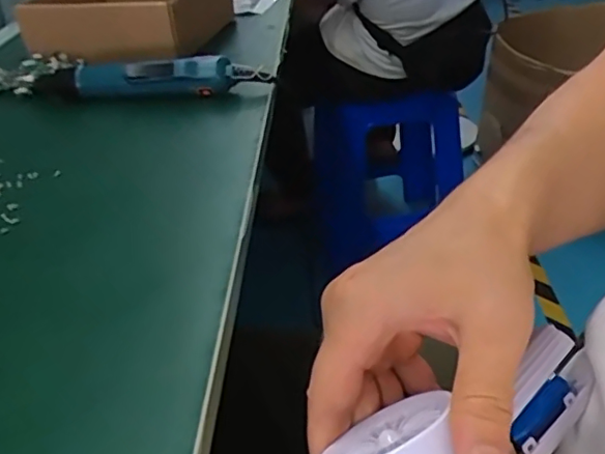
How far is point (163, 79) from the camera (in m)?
0.557
